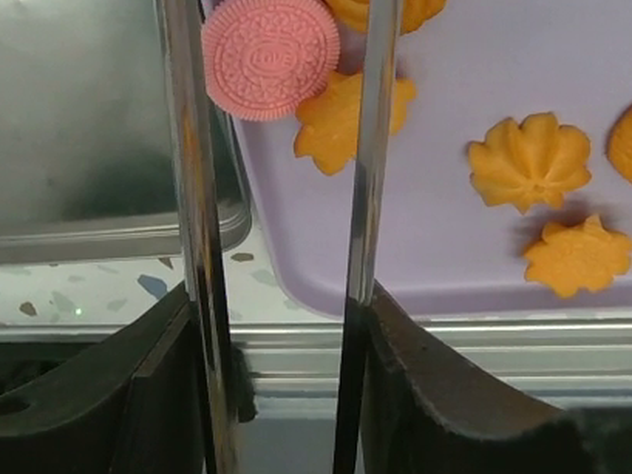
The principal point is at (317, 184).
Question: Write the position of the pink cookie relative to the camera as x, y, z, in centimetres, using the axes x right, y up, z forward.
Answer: -1.4, 4.3, 17.7

